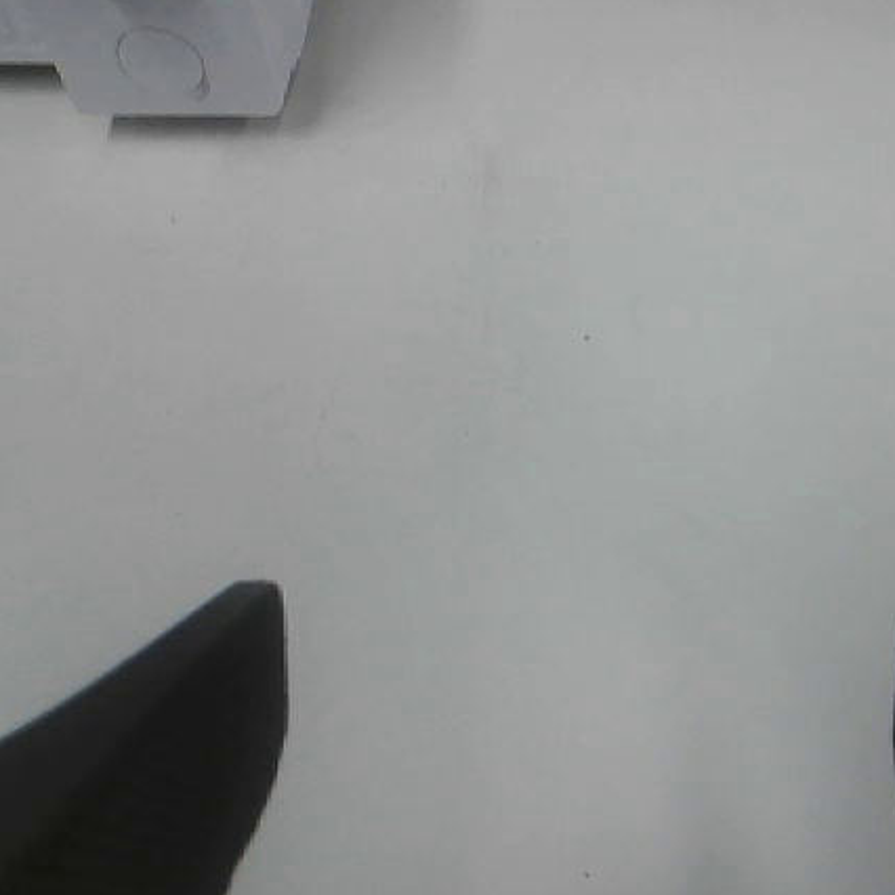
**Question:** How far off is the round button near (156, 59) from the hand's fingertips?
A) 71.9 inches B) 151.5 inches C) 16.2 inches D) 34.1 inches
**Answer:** C)

